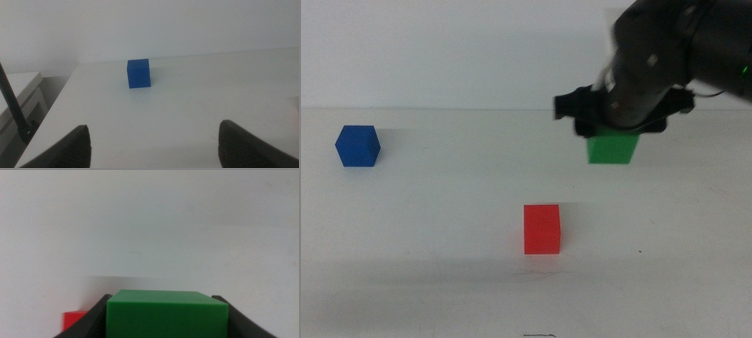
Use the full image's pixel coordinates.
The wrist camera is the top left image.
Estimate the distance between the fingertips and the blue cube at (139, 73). About 35.7 cm.
